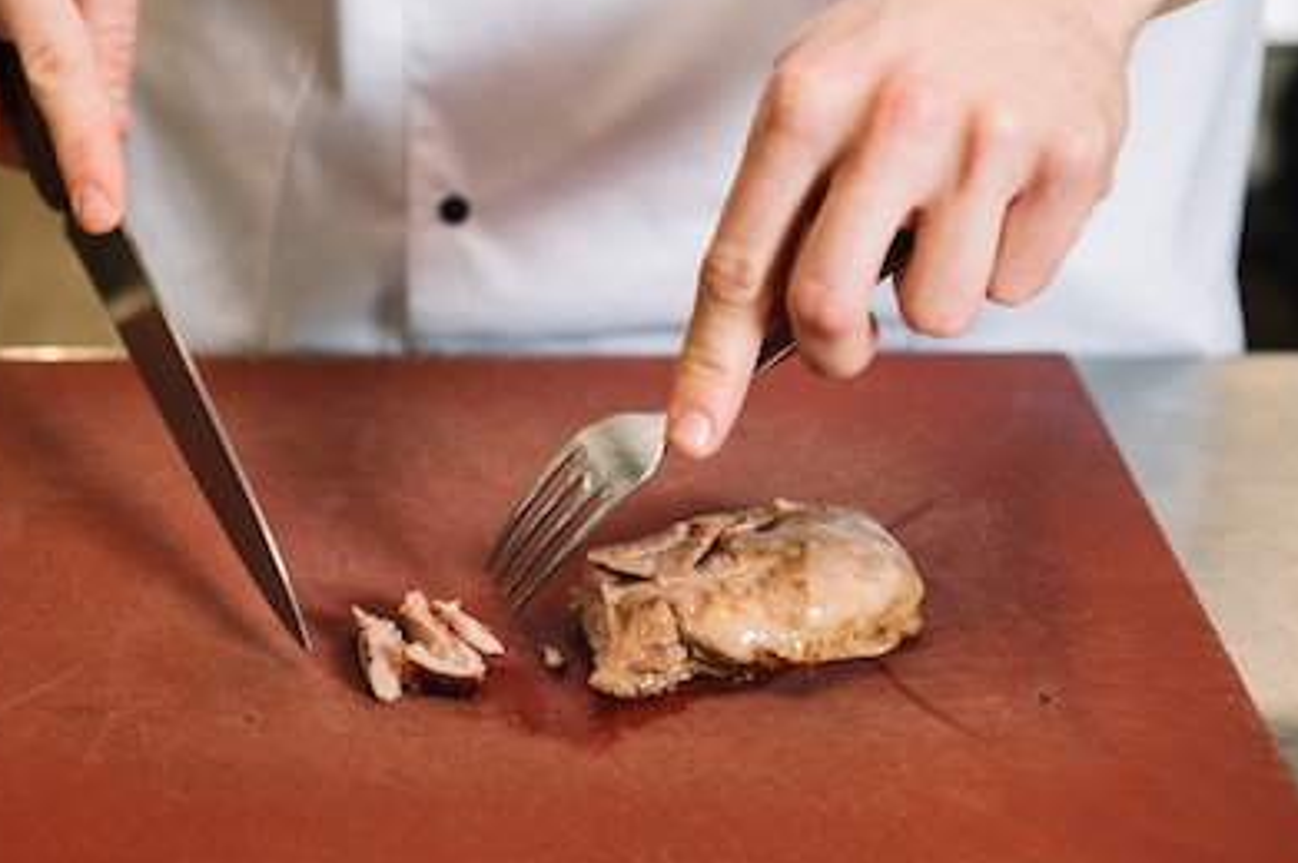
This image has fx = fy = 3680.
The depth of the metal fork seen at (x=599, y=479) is 1157 millimeters.
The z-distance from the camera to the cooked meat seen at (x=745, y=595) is 1097 millimeters.
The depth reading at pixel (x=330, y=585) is 1153 millimeters.
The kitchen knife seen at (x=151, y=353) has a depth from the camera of 1173 millimeters.
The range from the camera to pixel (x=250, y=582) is 1148 millimeters.
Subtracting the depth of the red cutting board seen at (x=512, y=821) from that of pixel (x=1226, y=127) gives 384 millimeters.
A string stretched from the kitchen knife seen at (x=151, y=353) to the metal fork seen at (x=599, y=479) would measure 148 millimeters.
